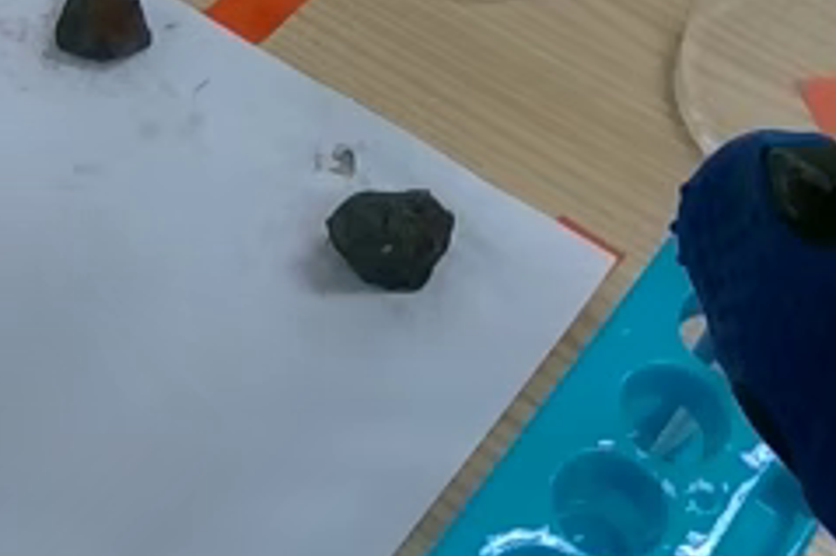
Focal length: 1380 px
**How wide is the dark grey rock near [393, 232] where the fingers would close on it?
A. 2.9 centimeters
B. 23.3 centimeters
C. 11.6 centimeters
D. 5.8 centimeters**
A.

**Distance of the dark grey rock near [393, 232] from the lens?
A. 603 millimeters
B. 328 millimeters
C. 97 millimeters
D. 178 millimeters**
B.

